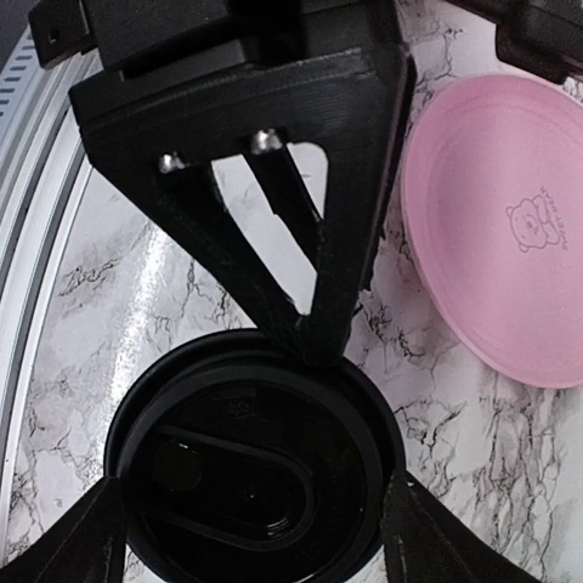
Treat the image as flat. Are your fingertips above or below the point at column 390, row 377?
Below
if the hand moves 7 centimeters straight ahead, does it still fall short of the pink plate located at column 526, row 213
Yes
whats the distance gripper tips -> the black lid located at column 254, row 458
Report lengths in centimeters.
1.6
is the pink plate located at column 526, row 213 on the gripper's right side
Yes
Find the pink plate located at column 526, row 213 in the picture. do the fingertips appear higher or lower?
Lower
